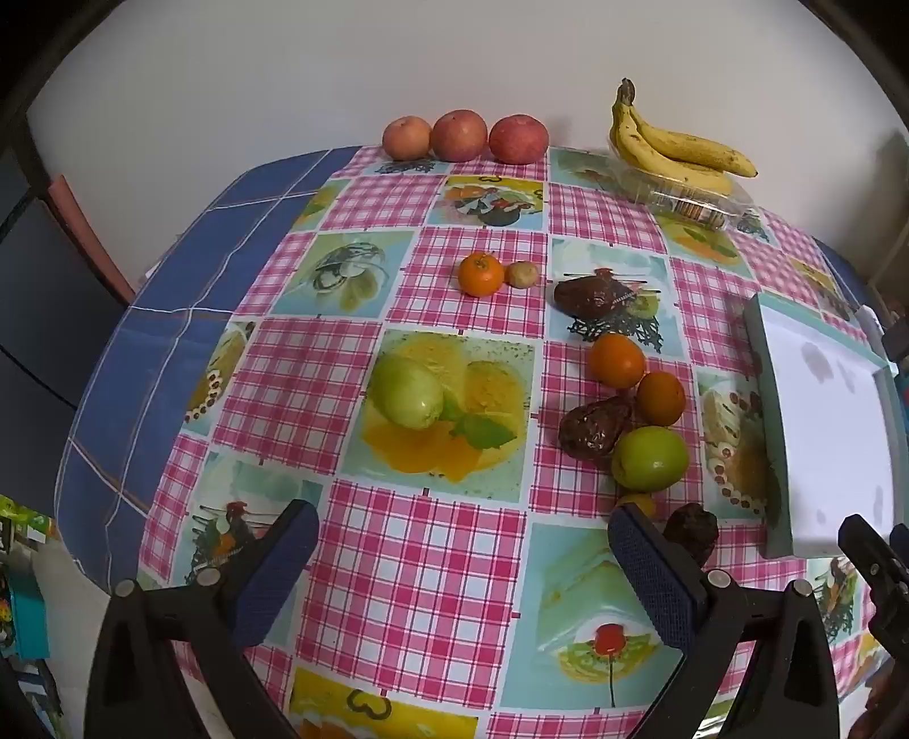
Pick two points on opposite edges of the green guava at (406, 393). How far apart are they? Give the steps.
Physical size ≈ 4.1 cm
Endpoints: (389, 422), (423, 365)
Size in pixels = √((423 − 389)² + (422 − 365)²) = 66 px
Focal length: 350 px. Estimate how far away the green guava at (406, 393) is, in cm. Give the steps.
Distance = focal length × physical size ÷ size in pixels = 350 × 4.1 ÷ 66 = 21.7 cm
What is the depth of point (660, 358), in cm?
23.7
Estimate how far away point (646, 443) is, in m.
0.18
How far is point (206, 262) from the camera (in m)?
0.35
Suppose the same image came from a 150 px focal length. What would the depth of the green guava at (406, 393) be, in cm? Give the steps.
Distance = focal length × physical size ÷ size in pixels = 150 × 4.1 ÷ 66 = 9.3 cm
